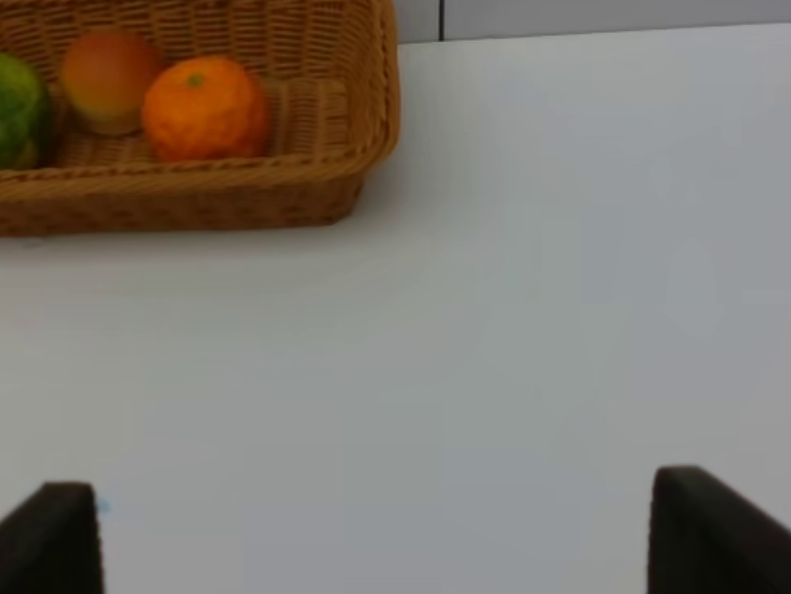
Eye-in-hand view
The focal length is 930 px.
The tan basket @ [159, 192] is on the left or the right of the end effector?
Should be left.

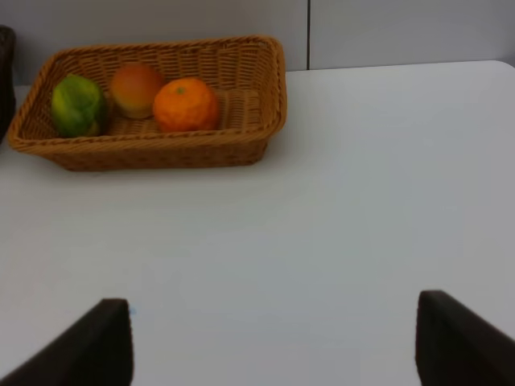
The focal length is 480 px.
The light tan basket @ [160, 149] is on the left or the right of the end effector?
Should be left.

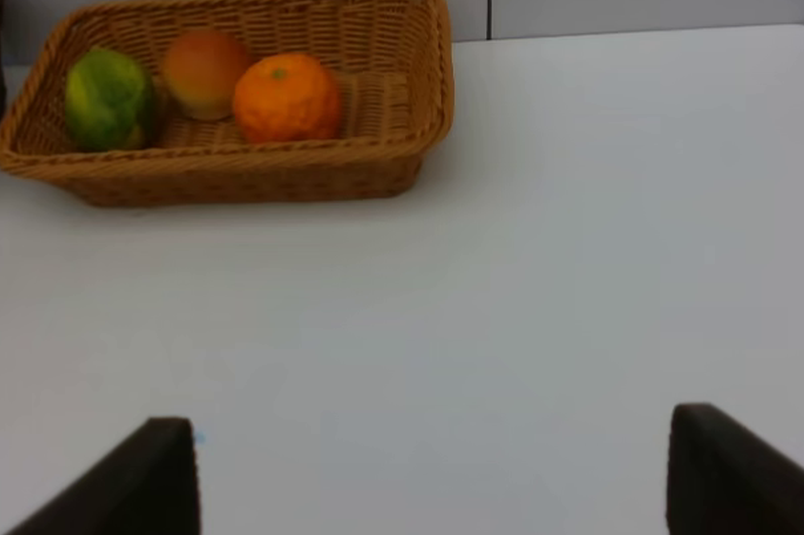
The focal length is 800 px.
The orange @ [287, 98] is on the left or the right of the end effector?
Should be left.

